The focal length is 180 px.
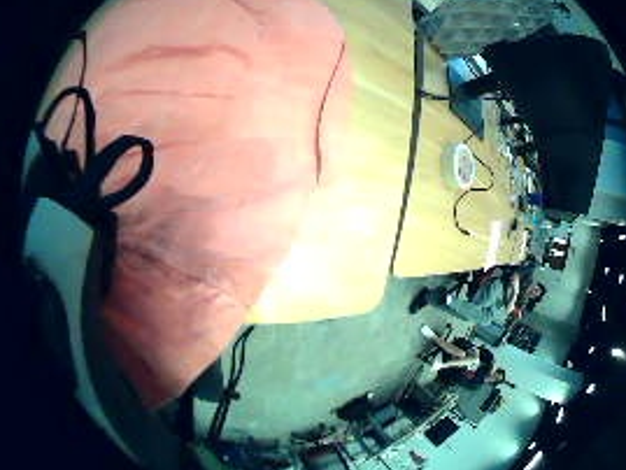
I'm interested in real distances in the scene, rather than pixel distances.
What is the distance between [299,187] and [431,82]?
446 millimetres

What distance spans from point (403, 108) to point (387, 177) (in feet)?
0.428

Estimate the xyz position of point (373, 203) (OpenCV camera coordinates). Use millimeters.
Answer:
(83, -43, 235)

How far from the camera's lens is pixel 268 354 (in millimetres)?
1144

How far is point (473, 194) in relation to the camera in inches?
16.25

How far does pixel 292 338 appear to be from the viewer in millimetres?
1196

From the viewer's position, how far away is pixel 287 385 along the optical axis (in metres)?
1.223

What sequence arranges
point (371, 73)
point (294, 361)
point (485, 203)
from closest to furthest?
point (371, 73) → point (485, 203) → point (294, 361)

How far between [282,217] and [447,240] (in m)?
0.427

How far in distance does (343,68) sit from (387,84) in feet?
0.296

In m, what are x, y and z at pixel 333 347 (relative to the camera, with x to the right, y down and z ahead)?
(0.153, 0.931, 1.334)

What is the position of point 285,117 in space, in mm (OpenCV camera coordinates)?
(-30, -114, 155)

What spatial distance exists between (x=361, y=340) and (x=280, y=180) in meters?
1.673

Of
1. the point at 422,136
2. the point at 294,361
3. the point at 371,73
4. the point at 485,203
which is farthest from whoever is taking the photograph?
the point at 294,361

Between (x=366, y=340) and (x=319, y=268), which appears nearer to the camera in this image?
(x=319, y=268)

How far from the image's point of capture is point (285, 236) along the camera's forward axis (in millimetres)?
184

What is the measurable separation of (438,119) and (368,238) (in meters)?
0.368

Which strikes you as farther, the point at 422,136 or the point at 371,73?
the point at 422,136

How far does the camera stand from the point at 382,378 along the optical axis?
5.398 ft

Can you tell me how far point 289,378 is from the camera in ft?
4.014

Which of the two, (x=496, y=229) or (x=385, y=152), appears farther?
(x=496, y=229)

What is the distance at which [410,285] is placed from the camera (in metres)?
1.565

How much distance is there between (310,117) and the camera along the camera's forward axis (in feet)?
0.558
